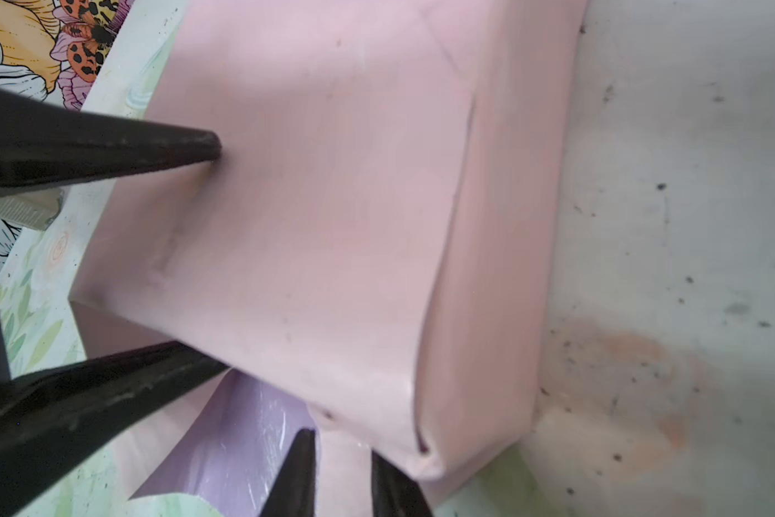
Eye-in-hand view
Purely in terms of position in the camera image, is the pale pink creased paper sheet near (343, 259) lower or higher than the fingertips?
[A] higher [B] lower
A
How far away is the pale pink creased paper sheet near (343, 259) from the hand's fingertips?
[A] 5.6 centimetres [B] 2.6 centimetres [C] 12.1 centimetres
A
